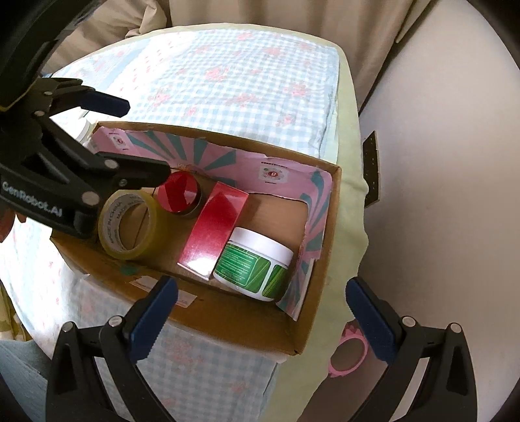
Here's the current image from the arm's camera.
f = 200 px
How far off is the blue-and-white checked cloth at column 247, row 75 from the green jar at column 252, row 265? Use millimeters. Leave out the unit.
Answer:
349
The red box at column 214, row 234: how long? Use millimeters. Leave out the unit.
Answer:
102
between the red box at column 214, row 234 and the blue-and-white checked cloth which is further from camera
Answer:
blue-and-white checked cloth
Is the cardboard box at column 227, row 318 nearer the camera than the round red-lidded tin, or is it the reverse?
Answer:
cardboard box
